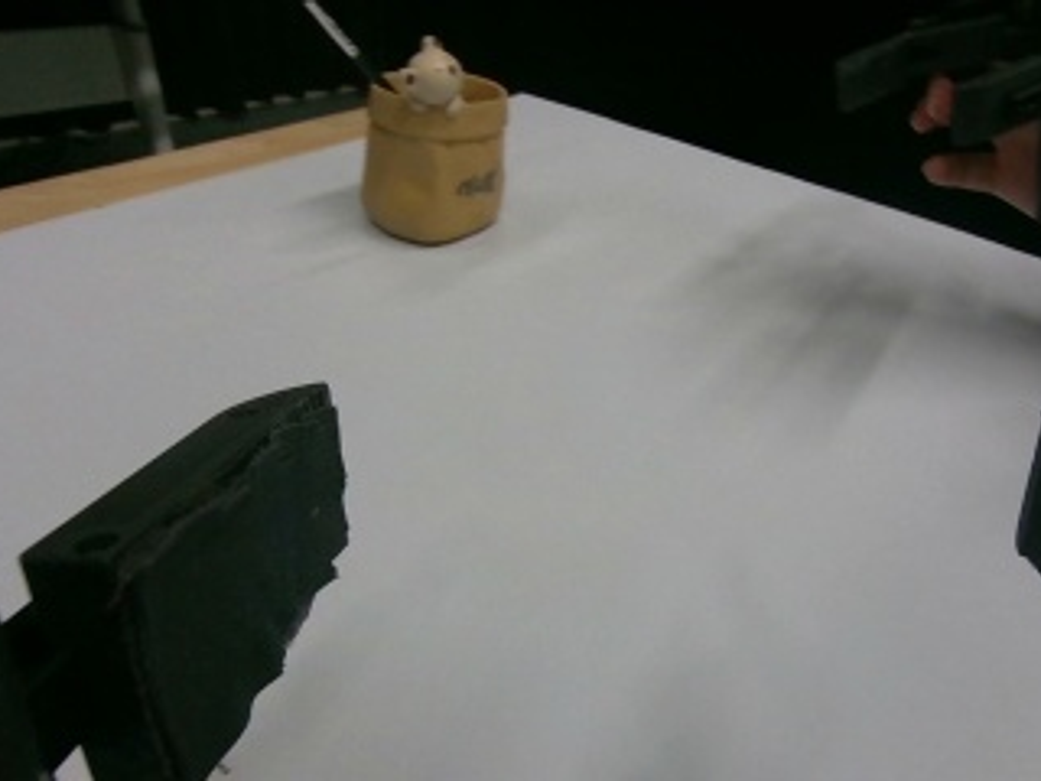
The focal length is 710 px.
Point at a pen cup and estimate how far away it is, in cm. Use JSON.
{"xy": [434, 151], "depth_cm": 37.5}
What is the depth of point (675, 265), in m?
0.43
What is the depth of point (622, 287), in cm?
40.2
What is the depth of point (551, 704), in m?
0.20
